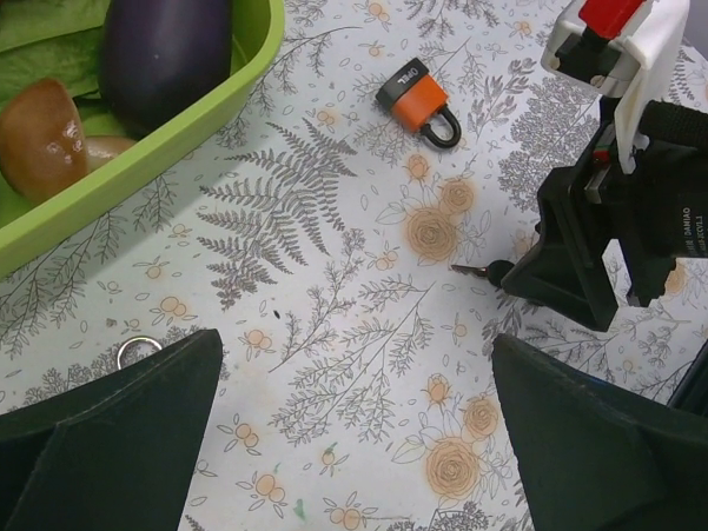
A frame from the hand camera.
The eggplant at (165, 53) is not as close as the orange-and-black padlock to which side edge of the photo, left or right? right
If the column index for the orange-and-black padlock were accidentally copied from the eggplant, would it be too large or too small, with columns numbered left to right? too small
